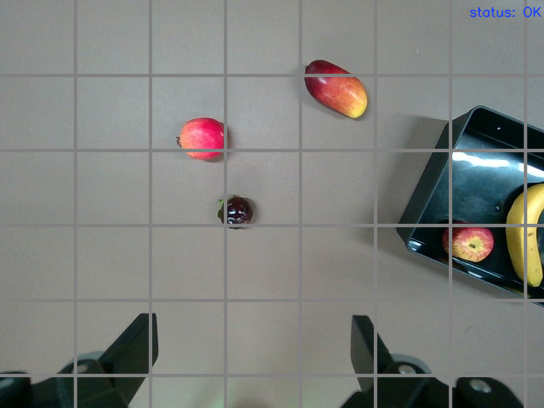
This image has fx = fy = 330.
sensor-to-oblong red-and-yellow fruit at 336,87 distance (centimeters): 53.7
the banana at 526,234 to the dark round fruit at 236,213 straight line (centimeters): 49.9
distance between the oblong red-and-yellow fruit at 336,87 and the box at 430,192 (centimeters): 22.6
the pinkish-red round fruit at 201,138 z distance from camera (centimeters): 55.9
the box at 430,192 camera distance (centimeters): 52.1
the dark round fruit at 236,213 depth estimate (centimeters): 59.2
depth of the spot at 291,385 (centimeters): 68.5
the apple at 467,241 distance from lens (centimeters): 54.3
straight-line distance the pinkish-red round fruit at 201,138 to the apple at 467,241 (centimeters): 47.8
